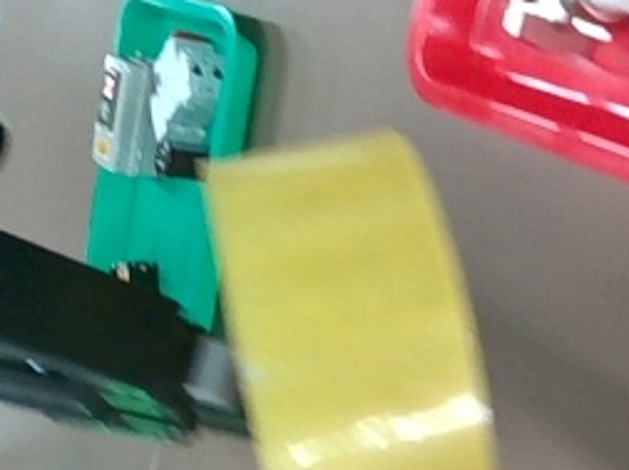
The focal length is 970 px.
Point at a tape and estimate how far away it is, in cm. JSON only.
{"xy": [349, 319], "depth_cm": 22.6}
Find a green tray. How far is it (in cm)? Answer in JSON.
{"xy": [150, 220], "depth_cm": 89.6}
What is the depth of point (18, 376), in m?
0.299
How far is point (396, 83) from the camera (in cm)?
59.1
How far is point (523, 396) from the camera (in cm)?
49.9
